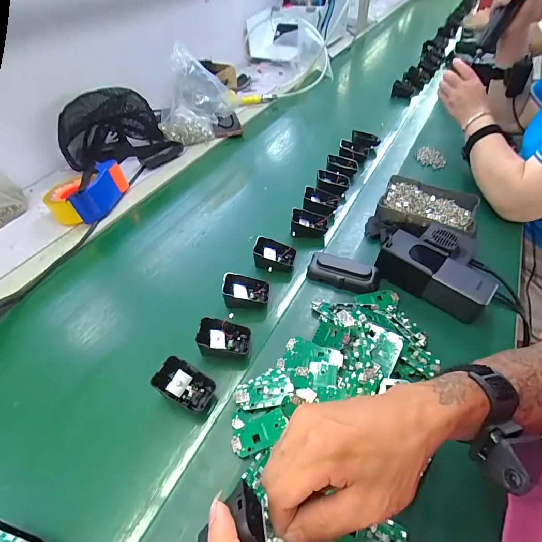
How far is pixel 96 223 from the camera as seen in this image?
0.66m

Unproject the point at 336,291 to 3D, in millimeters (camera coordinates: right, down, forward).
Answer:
(101, 32, 524)

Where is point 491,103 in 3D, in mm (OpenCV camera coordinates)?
(508, -387, 788)

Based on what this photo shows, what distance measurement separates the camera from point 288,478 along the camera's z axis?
0.20 m

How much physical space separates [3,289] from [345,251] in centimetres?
56.8

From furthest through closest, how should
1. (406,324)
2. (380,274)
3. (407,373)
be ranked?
(380,274)
(406,324)
(407,373)

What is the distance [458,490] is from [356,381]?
141 millimetres

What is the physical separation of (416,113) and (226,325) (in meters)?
0.94

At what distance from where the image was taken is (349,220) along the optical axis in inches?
25.06

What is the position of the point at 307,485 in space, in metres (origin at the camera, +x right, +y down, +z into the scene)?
(0.022, 0.125, 0.200)

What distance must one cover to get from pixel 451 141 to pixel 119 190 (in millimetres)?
742

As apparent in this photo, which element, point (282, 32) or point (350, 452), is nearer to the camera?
point (350, 452)

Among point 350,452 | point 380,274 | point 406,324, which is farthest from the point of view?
point 380,274

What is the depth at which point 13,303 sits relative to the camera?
0.54m

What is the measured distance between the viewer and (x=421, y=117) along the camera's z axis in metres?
1.00

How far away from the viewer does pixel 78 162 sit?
797 mm

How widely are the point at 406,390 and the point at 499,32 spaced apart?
812mm

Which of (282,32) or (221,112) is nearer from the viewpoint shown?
(221,112)

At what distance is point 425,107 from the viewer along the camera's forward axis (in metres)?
1.05

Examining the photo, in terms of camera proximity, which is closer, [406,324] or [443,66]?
[406,324]

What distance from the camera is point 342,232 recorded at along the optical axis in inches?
24.08

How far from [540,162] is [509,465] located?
561 mm

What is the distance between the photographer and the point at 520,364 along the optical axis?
30.9cm
